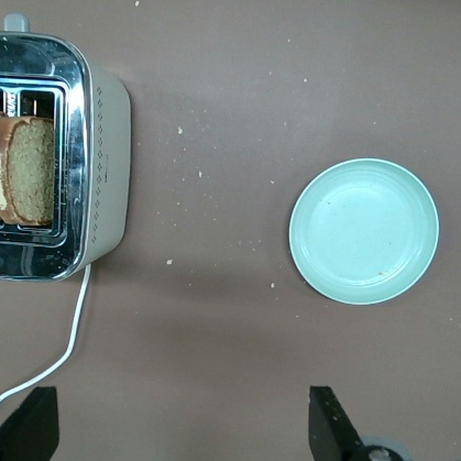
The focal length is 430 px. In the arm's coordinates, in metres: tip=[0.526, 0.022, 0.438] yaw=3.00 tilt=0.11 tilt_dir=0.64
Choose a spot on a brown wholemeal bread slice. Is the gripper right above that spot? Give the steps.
Brown wholemeal bread slice: at (23, 156)
Spot straight below the gripper: (228, 225)
Error right in the image ≈ -0.184 m
Error up in the image ≈ 0.097 m
Image right, in the arm's axes = (cos(yaw), sin(yaw)) = (cos(3.00), sin(3.00)) = (-0.990, 0.141)
Image up, in the arm's axes = (-sin(yaw), cos(yaw)) = (-0.141, -0.990)
Move = error right * image right + error up * image up = -0.184 * (-0.990, 0.141) + 0.097 * (-0.141, -0.990) = (0.168, -0.122) m
New position = tip + move = (0.526, 0.022) + (0.168, -0.122) = (0.694, -0.100) m
Length of the move = sqrt(0.168^2 + (-0.122)^2) = 0.208 m
Lined up (within 0.02 m)? 0.208 >= 0.02, so no
